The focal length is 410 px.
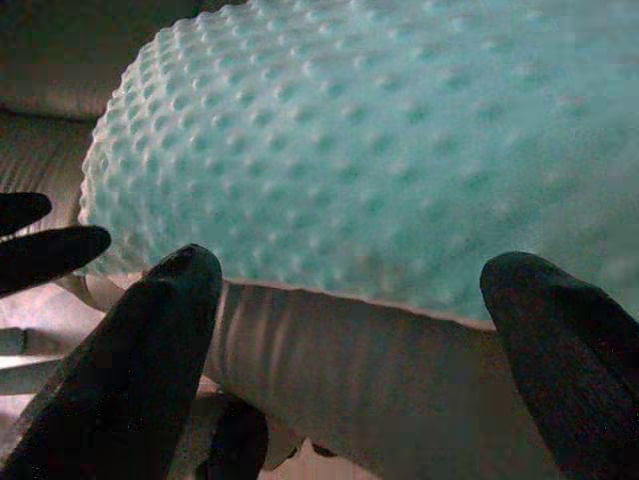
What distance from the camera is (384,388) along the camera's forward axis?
22.1cm

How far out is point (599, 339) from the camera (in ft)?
0.210

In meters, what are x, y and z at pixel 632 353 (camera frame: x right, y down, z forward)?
(0.048, 0.018, 0.061)

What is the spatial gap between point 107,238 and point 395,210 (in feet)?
0.547

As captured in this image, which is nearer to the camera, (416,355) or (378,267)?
(378,267)

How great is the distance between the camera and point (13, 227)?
0.725ft

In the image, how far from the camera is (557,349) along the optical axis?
71mm

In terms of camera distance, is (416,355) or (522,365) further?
(416,355)

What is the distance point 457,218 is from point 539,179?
1.00 inches

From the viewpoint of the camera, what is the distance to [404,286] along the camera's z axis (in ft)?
0.494

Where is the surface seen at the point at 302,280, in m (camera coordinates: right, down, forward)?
(-0.007, 0.020, 0.178)

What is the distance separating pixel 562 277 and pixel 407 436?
0.172 meters

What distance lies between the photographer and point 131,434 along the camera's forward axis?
0.059 m

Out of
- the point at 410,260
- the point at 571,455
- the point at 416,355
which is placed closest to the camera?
the point at 571,455

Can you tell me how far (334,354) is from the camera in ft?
0.781

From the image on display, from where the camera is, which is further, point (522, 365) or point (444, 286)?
point (444, 286)

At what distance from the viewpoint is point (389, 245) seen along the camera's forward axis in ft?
0.463

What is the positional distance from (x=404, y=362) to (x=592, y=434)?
15.7cm

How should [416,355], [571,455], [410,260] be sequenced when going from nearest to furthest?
[571,455] → [410,260] → [416,355]

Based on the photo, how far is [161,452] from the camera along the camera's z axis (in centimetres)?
6.7

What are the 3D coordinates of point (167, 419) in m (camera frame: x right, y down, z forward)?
(-0.026, 0.031, 0.068)

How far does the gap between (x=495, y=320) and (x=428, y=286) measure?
0.048 meters
